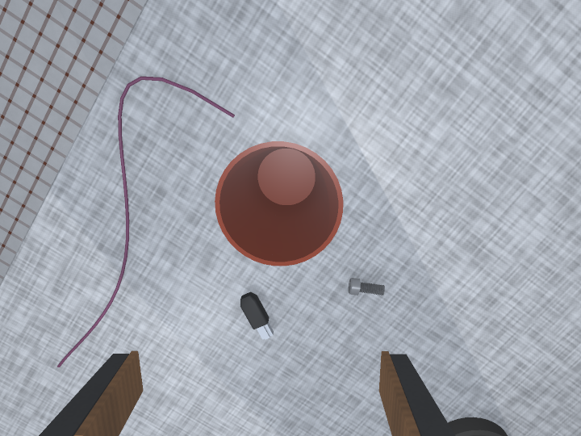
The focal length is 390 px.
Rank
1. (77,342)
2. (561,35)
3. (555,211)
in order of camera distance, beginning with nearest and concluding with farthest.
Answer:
(561,35) < (555,211) < (77,342)

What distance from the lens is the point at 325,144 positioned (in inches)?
13.42

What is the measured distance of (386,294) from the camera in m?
0.378

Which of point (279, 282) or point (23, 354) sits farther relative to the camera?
point (23, 354)

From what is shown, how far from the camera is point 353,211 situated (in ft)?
1.170

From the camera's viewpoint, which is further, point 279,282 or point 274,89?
point 279,282

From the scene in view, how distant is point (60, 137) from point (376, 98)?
113.7cm

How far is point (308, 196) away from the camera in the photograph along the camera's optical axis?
0.347m

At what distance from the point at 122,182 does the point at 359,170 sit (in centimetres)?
21.3

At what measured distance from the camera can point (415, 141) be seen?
1.107 ft

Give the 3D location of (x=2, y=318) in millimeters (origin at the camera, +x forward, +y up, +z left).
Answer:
(401, -102, 293)

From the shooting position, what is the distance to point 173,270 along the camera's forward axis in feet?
1.245

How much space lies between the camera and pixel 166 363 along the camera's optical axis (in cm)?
40.9

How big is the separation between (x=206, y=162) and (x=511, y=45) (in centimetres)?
26.7

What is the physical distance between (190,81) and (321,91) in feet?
0.360

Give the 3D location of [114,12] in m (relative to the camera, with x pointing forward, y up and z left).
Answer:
(1.071, 0.557, 0.476)

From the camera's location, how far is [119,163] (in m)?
0.352
